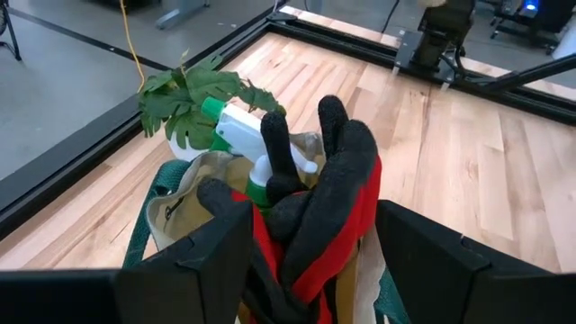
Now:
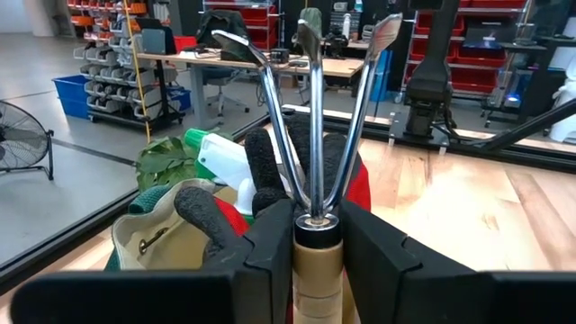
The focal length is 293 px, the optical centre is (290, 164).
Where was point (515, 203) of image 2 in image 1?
[499, 152]
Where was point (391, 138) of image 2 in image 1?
[396, 66]
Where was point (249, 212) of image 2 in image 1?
[263, 185]
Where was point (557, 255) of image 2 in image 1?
[520, 207]
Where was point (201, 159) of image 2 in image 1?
[219, 131]
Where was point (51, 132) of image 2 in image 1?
[5, 2]
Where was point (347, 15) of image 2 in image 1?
out of view
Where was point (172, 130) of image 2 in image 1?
[151, 8]
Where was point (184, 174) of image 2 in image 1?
[193, 121]
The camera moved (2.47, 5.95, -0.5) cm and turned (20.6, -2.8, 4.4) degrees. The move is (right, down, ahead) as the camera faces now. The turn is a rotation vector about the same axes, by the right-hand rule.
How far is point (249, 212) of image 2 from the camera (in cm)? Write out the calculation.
Match in image 1: (263, 185)
Lens distortion: small
With the camera's turn undone = (263, 185) rotated by (-20.6, 2.8, -4.4) degrees = (282, 300)
Parallax in y = 300 - 212 = 88 px
Pixels from centre = 300 - 164 = 136 px
Depth = (focal length × move down - pixels from centre × move ahead) / parallax = (293 × 5.95 - 136 × (-0.5)) / 88 = (1743.35 - (-68)) / 88 = 1811.35 / 88 = 20.6 cm
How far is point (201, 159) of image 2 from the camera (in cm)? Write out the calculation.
Match in image 1: (219, 131)
Lens distortion: small
With the camera's turn undone = (219, 131) rotated by (-20.6, 2.8, -4.4) degrees = (234, 243)
Parallax in y = 243 - 159 = 84 px
Pixels from centre = 243 - 164 = 79 px
Depth = (focal length × move down - pixels from centre × move ahead) / parallax = (293 × 5.95 - 79 × (-0.5)) / 84 = (1743.35 - (-39.5)) / 84 = 1782.85 / 84 = 21.2 cm
